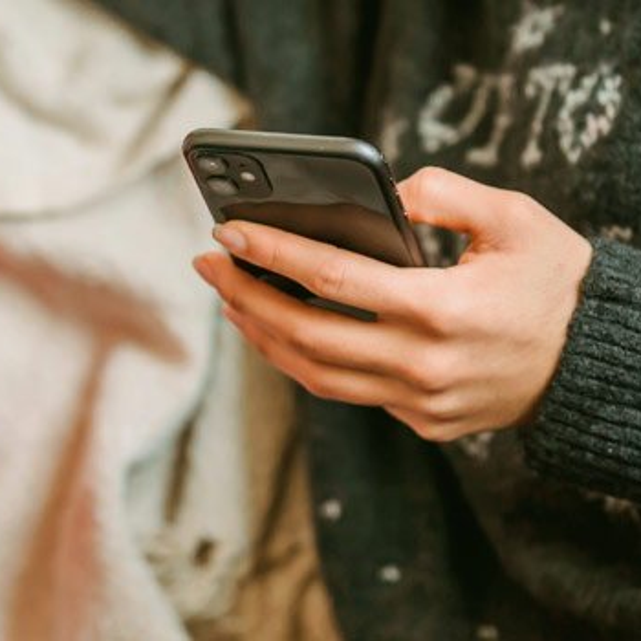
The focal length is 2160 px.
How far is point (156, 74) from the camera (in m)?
1.033
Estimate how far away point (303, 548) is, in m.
1.039
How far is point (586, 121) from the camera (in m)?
0.908
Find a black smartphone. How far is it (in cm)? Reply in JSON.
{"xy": [304, 195], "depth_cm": 80.1}
